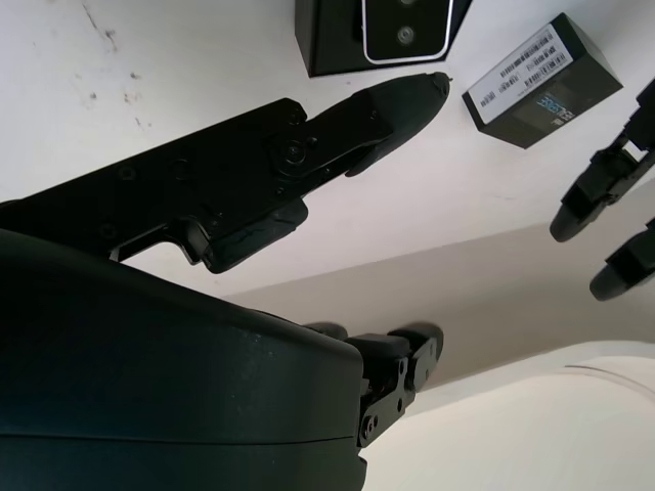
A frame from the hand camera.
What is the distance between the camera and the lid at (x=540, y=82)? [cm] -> 30.0 centimetres from the camera.
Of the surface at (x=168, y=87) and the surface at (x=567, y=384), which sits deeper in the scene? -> The farther one is the surface at (x=567, y=384).
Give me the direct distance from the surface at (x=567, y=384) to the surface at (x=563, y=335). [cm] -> They're about 15.2 centimetres apart.
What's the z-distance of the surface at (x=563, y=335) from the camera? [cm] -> It's roughly 104.3 centimetres from the lens.
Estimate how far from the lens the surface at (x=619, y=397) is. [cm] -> Depth: 96.8 centimetres.
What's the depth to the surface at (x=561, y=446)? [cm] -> The depth is 89.4 centimetres.
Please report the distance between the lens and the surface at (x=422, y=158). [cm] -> The camera is 43.9 centimetres from the surface at (x=422, y=158).
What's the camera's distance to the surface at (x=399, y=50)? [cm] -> Depth: 20.0 centimetres.
